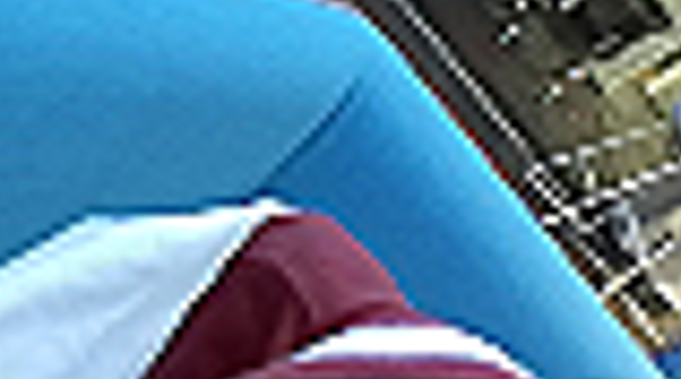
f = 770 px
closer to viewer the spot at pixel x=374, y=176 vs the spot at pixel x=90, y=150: the spot at pixel x=90, y=150
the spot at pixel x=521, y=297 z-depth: 82.1 cm
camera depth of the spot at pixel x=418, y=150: 80.2 cm
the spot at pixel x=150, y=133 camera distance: 60.7 cm
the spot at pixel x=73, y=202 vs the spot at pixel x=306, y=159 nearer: the spot at pixel x=73, y=202
